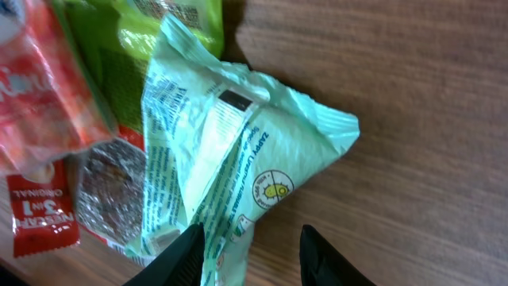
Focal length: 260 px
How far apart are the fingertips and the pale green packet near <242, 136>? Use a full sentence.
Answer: Distance from the claw tips to the pale green packet near <242, 136> is estimated at 0.038 meters.
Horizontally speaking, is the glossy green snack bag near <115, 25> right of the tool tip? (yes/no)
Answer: No
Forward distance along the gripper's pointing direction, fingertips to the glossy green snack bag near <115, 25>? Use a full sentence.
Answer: Along the tool axis, the glossy green snack bag near <115, 25> sits beyond the tool tip by 0.062 meters.
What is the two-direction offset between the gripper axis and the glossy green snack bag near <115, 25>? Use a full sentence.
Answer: Aligning the claw with the glossy green snack bag near <115, 25> in gripper coordinates takes 0.065 meters to the left and 0.071 meters up.
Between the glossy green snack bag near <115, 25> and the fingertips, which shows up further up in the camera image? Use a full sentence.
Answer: In the camera image, the glossy green snack bag near <115, 25> appears further up.
